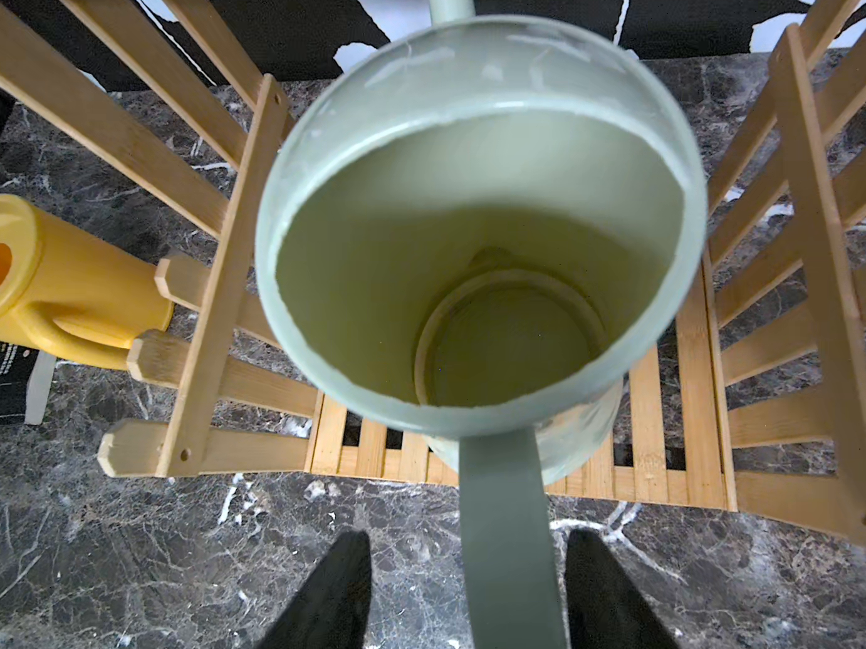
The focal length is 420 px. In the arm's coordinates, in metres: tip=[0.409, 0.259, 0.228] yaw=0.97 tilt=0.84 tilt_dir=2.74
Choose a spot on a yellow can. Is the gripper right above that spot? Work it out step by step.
Yellow can: at (18, 279)
Spot straight below the gripper: (528, 500)
Gap right in the picture ≈ -0.311 m
Gap up in the picture ≈ 0.121 m
Picture right, in the arm's axes = (cos(yaw), sin(yaw)) = (cos(0.97), sin(0.97)) = (0.565, 0.825)
Picture up, in the arm's axes = (-sin(yaw), cos(yaw)) = (-0.825, 0.565)
Move = gap right · picture right + gap up · picture up = -0.311 · (0.565, 0.825) + 0.121 · (-0.825, 0.565) = (-0.276, -0.188) m
Goal = tip + move = (0.409, 0.259) + (-0.276, -0.188) = (0.133, 0.071) m
Length of the move = √((-0.276)² + (-0.188)²) = 0.334 m
Lined up (within 0.02 m)? 0.334 ≥ 0.02, so no
